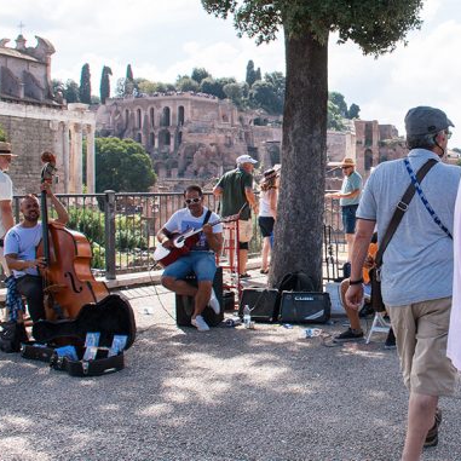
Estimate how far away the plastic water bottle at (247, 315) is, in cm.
820.3
